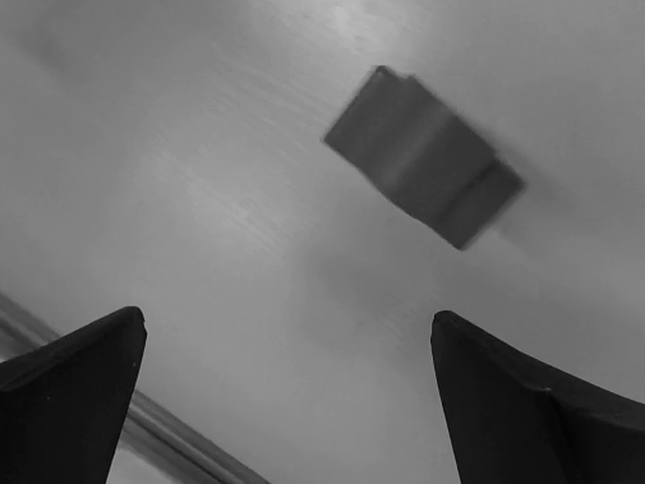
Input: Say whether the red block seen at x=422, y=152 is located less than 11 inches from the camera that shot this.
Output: yes
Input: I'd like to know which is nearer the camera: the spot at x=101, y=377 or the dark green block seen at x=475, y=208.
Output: The spot at x=101, y=377.
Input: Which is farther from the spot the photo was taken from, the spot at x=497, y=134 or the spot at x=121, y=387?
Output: I think the spot at x=497, y=134.
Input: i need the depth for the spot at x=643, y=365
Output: About 9.9 inches.
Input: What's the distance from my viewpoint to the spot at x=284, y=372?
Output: The depth is 11.8 inches.
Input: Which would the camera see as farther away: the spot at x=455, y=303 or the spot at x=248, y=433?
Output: Probably the spot at x=248, y=433.
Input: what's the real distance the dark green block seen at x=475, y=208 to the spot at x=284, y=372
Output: Around 7.1 inches, point to point.
